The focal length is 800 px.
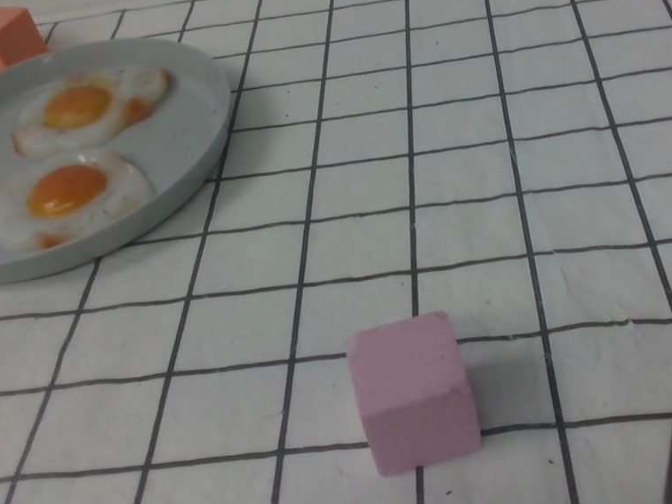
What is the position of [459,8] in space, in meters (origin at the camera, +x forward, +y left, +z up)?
(0.481, -0.074, 0.146)

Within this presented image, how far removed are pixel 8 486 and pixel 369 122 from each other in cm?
23.2

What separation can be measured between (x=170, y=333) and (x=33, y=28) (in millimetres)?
285

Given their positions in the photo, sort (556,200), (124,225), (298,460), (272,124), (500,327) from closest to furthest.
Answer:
(298,460), (500,327), (556,200), (124,225), (272,124)

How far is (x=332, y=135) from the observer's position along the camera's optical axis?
414mm

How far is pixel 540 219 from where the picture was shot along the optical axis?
1.100 feet

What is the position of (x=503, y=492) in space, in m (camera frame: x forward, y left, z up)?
(0.251, -0.053, -0.076)

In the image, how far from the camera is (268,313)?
33.1 cm

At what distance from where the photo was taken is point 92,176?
41.0cm

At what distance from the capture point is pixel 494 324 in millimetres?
300

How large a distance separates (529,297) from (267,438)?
111 millimetres

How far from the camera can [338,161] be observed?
1.300 feet

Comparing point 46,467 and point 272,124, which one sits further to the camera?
point 272,124

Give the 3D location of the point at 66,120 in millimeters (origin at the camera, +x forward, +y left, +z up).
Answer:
(457, 146, 72)

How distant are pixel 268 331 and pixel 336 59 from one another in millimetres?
204

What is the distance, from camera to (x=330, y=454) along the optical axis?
0.905 ft

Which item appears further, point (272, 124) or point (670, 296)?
point (272, 124)

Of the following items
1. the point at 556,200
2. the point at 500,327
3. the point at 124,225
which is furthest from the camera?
the point at 124,225

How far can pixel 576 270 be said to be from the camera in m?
0.311

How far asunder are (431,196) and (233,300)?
9.9cm

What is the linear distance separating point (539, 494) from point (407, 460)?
43mm

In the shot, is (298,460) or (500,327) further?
(500,327)

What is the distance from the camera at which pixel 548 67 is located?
417 millimetres
